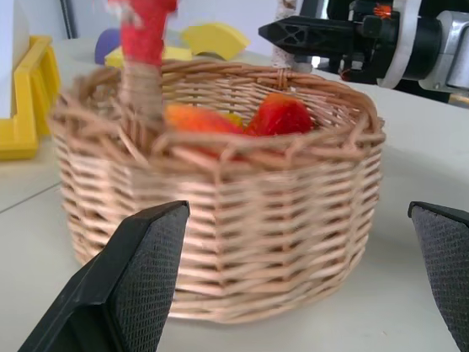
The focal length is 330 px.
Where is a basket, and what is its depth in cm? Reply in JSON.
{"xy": [283, 205], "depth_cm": 15.3}
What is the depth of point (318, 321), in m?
0.197
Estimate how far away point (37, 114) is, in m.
0.323
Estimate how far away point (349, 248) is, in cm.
20.0
